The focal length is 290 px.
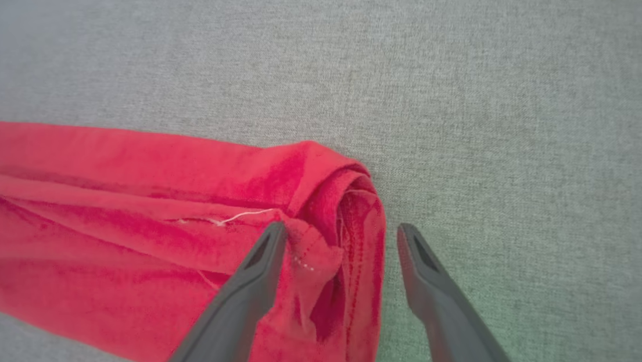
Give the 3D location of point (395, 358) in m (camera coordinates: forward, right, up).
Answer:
(0.118, 0.031, -0.074)

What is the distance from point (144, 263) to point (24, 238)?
8.4cm

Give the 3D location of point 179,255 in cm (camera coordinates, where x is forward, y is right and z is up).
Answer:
(13.6, -6.5, -3.5)

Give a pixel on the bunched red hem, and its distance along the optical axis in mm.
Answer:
(337, 215), 123 mm

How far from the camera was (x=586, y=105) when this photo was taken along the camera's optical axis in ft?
0.421

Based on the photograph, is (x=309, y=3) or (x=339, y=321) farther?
(x=309, y=3)

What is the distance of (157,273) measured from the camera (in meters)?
0.147

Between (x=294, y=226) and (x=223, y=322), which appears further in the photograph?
(x=294, y=226)

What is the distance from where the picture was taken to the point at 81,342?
15.6 centimetres

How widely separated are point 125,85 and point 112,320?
0.467ft

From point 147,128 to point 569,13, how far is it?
25.1 cm

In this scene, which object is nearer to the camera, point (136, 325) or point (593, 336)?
point (593, 336)

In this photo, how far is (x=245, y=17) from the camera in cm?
18.9

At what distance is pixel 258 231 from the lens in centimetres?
12.5

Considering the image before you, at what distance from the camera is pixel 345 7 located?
0.574 feet

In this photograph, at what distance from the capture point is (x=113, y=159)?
0.164 metres

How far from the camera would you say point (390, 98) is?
0.486 ft

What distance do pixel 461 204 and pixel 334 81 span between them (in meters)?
0.092
